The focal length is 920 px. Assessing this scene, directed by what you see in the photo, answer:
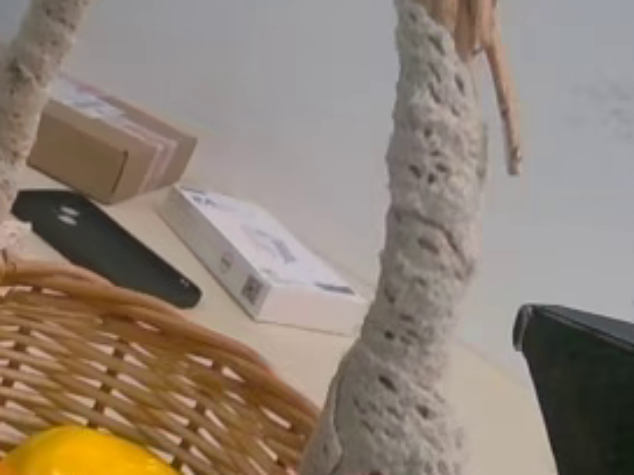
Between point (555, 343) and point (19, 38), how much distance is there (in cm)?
20.5

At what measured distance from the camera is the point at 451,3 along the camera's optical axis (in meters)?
0.151

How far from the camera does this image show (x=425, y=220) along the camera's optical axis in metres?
0.138

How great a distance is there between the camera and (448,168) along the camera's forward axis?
0.139m

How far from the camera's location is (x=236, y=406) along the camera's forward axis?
1.043 ft

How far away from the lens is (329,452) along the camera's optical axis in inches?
5.35

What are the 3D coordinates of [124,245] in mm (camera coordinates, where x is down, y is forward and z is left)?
(5, 644, 137)

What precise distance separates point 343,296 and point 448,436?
56.0 cm

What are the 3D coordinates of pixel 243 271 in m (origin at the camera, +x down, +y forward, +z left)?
(0.025, 0.674, 0.054)

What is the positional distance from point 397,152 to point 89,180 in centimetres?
61.3

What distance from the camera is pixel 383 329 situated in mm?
138

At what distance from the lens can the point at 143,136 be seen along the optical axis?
788 millimetres

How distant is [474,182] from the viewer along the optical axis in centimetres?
14.1

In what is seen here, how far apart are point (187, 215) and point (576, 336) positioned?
0.657 meters

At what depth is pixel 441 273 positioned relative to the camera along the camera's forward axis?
137 millimetres

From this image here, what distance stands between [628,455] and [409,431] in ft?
0.165

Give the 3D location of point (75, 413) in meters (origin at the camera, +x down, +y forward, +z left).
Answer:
(0.063, 0.318, 0.086)
